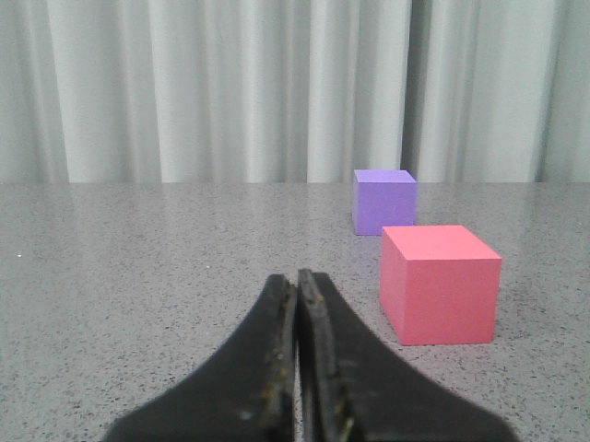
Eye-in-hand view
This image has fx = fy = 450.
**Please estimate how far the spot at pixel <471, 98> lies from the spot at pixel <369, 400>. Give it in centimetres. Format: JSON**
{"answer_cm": 73.5}

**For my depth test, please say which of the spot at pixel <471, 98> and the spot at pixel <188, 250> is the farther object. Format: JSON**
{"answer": "spot at pixel <471, 98>"}

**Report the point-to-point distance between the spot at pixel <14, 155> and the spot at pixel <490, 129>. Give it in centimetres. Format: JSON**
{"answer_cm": 75.7}

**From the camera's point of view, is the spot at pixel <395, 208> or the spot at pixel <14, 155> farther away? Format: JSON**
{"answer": "spot at pixel <14, 155>"}

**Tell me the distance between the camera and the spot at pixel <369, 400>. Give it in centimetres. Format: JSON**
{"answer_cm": 6.0}

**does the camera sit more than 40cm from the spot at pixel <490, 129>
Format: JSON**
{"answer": true}

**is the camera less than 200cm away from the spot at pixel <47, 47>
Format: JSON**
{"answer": true}

